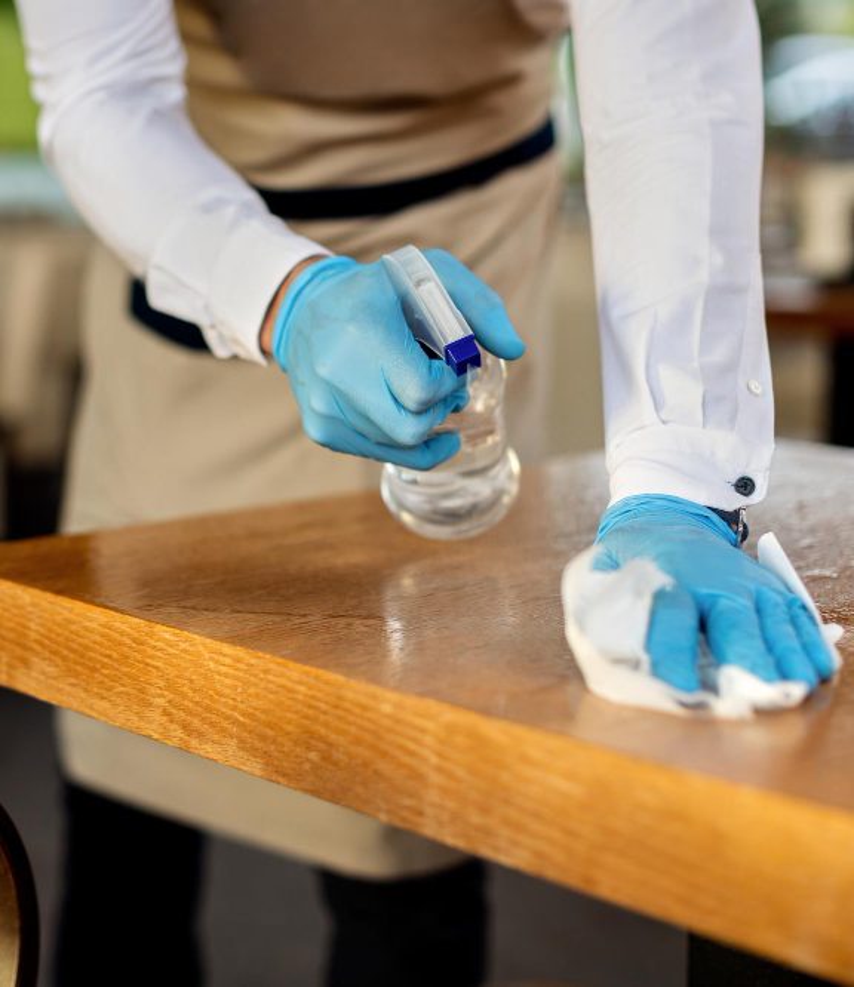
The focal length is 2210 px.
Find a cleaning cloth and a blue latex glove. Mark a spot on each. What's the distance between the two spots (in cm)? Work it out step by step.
Cleaning cloth: pixel (626, 655), depth ~ 107.3 cm
Blue latex glove: pixel (380, 360), depth ~ 126.0 cm
Gap across the image ~ 19.8 cm
Depth gap = 126.0 - 107.3 = 18.7 cm
Total distance = sqrt(gap across the image**2 + depth gap**2) = sqrt(19.8**2 + 18.7**2) = 27.2 cm
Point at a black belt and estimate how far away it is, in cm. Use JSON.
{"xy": [355, 209], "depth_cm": 174.0}
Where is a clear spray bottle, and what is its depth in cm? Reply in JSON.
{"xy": [479, 424], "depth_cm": 139.5}
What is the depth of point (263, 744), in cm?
113.7
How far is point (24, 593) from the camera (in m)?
1.276
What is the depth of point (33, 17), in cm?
153.1
